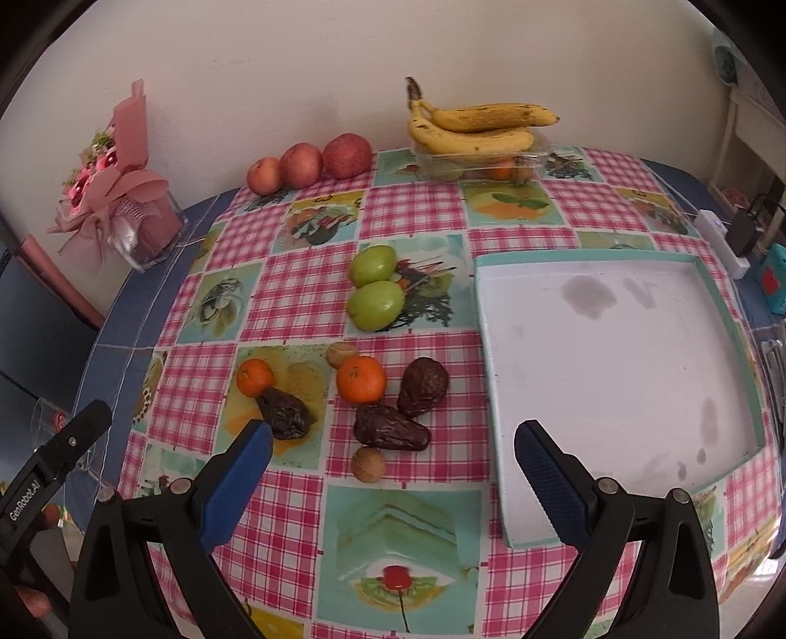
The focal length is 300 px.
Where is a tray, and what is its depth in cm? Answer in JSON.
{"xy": [620, 349], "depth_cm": 20.7}
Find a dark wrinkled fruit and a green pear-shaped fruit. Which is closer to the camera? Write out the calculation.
Dark wrinkled fruit: at (380, 426), depth ~ 19.4 cm
Green pear-shaped fruit: at (375, 304), depth ~ 24.4 cm
Comparison: 19.4 < 24.4
Closer to the camera: dark wrinkled fruit
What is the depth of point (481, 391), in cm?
22.3
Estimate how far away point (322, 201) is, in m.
0.393
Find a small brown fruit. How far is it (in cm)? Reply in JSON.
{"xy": [367, 464], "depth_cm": 18.8}
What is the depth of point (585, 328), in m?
0.224
